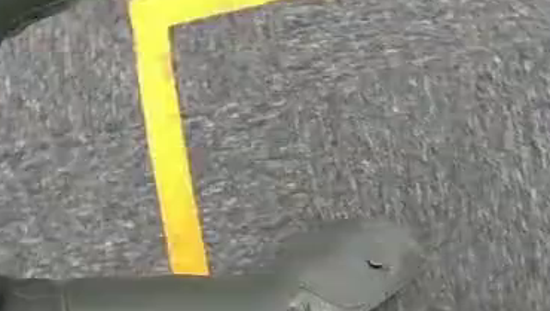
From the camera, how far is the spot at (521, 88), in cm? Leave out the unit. 37.7
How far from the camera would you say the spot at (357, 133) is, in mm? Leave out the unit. 406
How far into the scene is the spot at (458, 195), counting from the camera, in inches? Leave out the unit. 15.4
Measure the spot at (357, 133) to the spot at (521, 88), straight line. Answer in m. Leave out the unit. 0.107
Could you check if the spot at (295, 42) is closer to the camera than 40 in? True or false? true
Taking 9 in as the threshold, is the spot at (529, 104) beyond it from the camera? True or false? true
